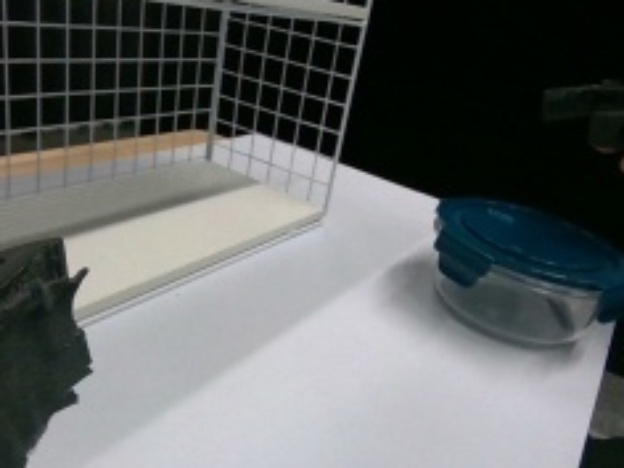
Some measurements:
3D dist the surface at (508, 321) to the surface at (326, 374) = 15cm
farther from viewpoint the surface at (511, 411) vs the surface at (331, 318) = the surface at (331, 318)
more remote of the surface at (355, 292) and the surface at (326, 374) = the surface at (355, 292)
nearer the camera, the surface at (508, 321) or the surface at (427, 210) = the surface at (508, 321)
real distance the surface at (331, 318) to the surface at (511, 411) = 13cm
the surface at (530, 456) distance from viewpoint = 31cm
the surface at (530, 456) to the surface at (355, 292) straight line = 18cm
